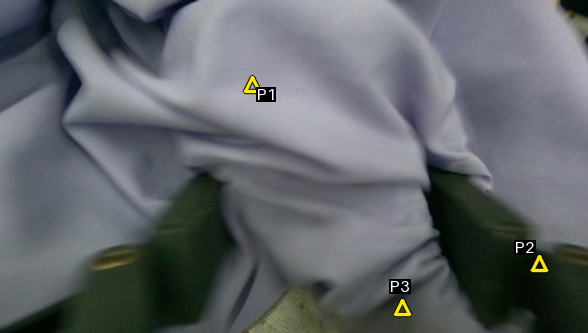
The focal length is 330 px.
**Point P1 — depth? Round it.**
about 0.08 m

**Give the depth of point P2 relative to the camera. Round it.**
about 0.06 m

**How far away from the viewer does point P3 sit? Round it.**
about 0.08 m

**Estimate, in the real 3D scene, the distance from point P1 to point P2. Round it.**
about 0.07 m

